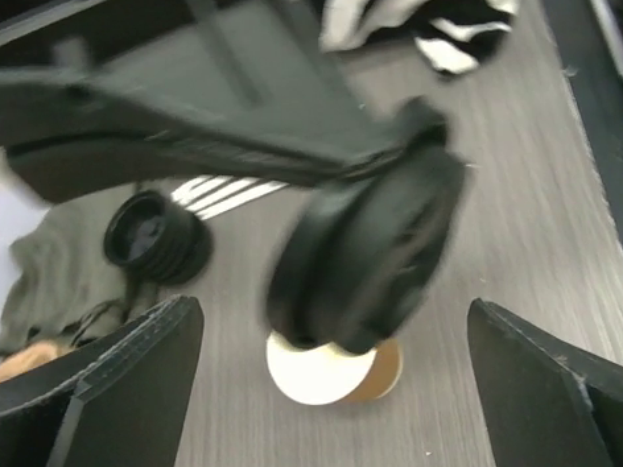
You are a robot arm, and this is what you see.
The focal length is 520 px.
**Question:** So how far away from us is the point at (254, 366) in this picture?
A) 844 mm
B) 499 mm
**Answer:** B) 499 mm

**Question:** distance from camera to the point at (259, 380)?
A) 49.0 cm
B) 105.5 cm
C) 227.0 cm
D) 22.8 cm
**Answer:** A) 49.0 cm

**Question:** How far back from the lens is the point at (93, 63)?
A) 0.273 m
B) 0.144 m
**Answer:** B) 0.144 m

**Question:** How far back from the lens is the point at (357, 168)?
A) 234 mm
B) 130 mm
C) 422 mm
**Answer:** B) 130 mm

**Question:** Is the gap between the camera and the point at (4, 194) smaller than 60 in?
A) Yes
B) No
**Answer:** A) Yes

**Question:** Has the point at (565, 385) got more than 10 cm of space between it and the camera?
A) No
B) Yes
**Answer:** A) No

